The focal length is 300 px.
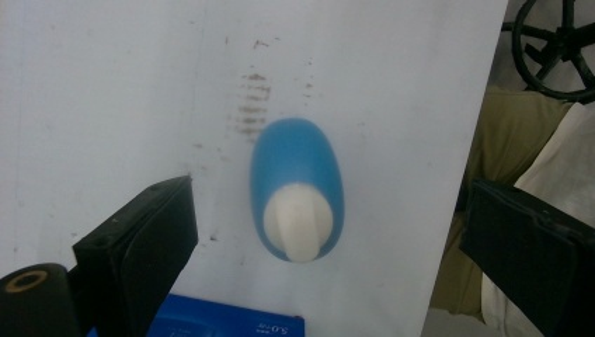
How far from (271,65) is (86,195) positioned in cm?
24.7

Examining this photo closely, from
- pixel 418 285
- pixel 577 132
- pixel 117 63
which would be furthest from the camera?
pixel 577 132

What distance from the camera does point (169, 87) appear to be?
1.035 ft

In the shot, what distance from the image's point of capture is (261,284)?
343mm

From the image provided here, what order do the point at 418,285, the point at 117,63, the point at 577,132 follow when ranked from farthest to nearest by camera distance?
the point at 577,132
the point at 418,285
the point at 117,63

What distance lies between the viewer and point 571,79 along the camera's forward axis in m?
0.869

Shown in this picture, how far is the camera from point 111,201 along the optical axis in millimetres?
331

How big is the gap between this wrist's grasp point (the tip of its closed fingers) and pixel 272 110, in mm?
220

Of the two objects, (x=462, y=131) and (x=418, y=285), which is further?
(x=418, y=285)

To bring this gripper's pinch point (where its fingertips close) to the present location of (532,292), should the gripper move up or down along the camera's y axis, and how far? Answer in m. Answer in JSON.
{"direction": "down", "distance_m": 0.022}

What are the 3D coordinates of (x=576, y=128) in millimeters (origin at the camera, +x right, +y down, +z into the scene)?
(381, -54, 410)

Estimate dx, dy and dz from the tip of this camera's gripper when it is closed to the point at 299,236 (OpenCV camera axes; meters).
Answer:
(-0.009, 0.024, 0.022)

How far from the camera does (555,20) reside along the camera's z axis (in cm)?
85.3

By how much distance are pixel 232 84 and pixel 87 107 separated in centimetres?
15.5

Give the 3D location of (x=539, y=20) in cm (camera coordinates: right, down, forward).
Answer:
(68.8, -41.8, 85.3)

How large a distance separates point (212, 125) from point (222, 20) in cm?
10.7

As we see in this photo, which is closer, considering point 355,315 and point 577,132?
point 355,315

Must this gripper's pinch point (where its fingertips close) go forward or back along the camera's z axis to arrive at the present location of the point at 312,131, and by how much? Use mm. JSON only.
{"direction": "forward", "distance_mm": 204}

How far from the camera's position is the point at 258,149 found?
31.7 cm

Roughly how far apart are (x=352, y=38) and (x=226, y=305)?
0.322 metres

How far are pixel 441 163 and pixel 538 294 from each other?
0.914 ft

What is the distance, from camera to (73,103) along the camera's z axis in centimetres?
31.7

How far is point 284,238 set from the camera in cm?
13.8

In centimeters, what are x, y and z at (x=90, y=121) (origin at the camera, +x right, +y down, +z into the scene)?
(-21.8, -4.9, 32.0)

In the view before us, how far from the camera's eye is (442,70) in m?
0.314

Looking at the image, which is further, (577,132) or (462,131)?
(577,132)

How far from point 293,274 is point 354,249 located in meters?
0.073
